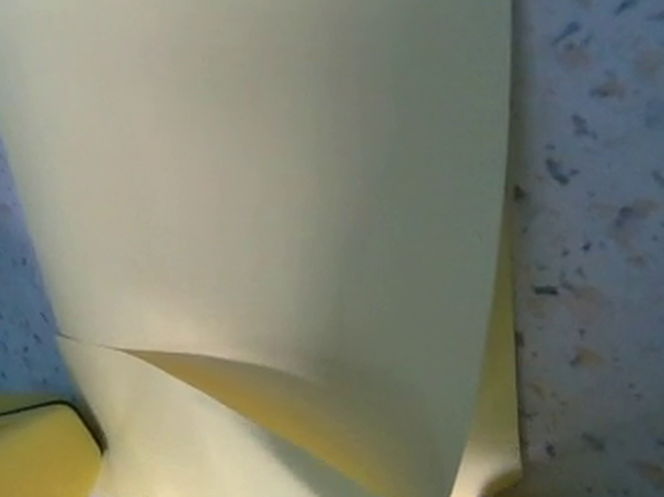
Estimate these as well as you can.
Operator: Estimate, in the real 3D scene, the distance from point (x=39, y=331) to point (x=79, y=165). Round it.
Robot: 5 cm
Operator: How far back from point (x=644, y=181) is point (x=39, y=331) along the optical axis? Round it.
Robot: 8 cm
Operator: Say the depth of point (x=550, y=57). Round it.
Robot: 7 cm
